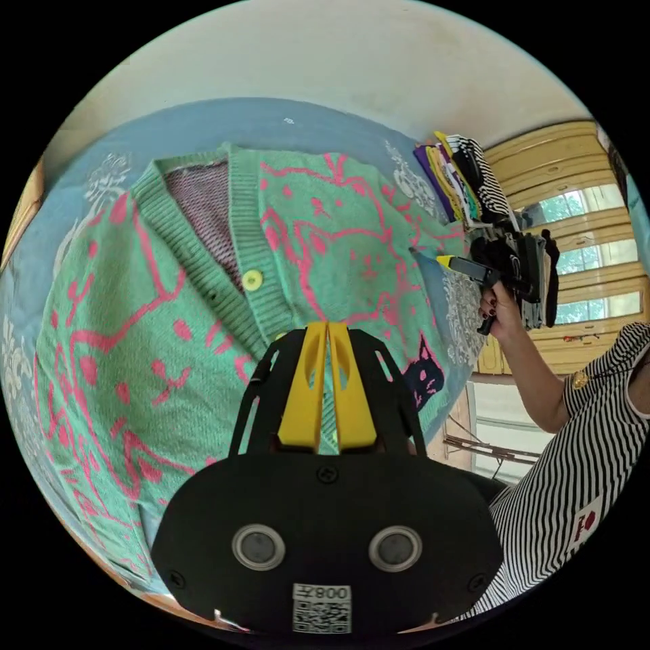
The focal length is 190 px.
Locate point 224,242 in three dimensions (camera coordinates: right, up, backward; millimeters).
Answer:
(-121, 103, -188)

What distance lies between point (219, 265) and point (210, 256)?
18 millimetres

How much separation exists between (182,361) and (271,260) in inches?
5.83

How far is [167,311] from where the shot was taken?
0.489 feet

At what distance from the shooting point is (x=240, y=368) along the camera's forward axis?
186mm

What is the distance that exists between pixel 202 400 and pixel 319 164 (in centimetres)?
37.5

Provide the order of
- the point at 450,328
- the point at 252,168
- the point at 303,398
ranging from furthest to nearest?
the point at 450,328 > the point at 252,168 > the point at 303,398

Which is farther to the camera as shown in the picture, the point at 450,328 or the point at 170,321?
the point at 450,328

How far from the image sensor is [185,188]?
6.42 inches

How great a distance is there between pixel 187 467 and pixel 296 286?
24.3 centimetres

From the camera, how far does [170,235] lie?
15.7 centimetres

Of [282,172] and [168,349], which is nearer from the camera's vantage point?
[168,349]

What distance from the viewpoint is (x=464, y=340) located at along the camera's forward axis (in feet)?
1.751

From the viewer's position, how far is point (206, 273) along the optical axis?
0.178 meters

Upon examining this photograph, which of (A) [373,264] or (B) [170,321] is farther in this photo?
(A) [373,264]

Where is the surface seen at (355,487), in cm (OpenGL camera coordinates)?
(0.8, -4.4, -4.3)

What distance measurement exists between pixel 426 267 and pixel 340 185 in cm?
30.1

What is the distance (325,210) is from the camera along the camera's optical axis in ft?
0.804

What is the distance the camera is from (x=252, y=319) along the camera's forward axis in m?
0.198

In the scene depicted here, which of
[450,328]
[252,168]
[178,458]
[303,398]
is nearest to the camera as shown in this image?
[303,398]

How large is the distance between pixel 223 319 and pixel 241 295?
3.5cm

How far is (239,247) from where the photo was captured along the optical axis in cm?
19.1

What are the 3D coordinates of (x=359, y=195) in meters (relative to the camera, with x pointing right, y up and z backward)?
(0.055, 0.239, -0.281)
